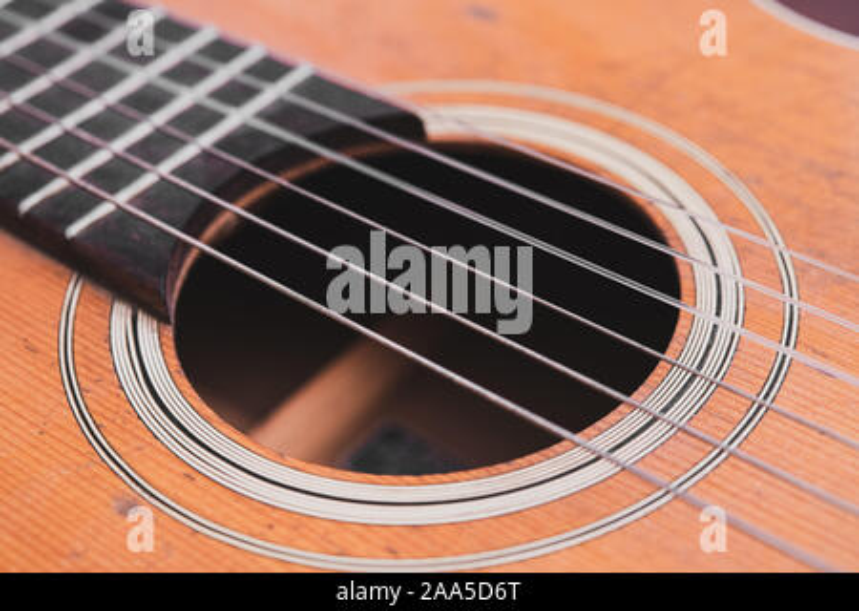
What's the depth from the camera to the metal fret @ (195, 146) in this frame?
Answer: Looks like 246 mm.
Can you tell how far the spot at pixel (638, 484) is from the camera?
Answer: Close to 202 mm.
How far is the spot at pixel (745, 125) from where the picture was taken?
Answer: 255 mm from the camera.
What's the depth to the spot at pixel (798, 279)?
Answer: I'd estimate 226 mm.
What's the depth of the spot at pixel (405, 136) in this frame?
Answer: The camera is 256 mm from the spot at pixel (405, 136).
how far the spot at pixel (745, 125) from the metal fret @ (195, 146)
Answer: Just about 97 mm.
